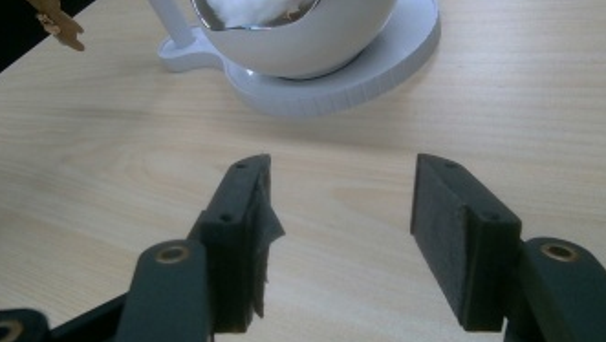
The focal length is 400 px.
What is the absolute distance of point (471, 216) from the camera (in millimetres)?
75

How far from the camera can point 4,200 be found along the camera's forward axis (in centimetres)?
31.4

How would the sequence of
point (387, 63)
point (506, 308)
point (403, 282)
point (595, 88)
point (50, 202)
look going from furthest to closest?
point (50, 202) > point (387, 63) > point (595, 88) > point (403, 282) > point (506, 308)

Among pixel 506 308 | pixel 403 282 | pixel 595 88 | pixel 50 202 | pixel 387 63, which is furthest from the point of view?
pixel 50 202

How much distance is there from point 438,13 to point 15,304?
32.3 cm

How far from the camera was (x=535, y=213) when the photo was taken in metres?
0.170

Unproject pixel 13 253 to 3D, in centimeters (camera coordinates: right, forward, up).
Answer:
(-19.3, 26.8, -5.5)

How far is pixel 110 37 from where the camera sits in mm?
479

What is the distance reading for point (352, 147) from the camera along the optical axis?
232 mm

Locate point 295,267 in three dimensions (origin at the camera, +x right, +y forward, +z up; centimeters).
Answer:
(-0.3, 19.2, -4.6)

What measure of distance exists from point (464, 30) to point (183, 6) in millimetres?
343

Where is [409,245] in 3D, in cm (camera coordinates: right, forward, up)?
(4.8, 18.0, -3.4)

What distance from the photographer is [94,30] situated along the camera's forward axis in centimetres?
51.8

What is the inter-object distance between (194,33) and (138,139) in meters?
0.129

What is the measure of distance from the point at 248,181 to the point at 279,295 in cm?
10.9

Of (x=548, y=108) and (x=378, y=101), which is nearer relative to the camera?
(x=548, y=108)

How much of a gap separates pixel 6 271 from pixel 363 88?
257 millimetres

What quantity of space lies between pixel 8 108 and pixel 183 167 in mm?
303

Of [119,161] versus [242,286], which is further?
[119,161]

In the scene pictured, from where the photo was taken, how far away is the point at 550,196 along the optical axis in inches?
6.81

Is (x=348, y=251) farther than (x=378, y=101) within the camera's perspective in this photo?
No

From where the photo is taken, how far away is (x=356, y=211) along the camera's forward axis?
0.202m

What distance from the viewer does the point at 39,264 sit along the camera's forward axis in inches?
9.93
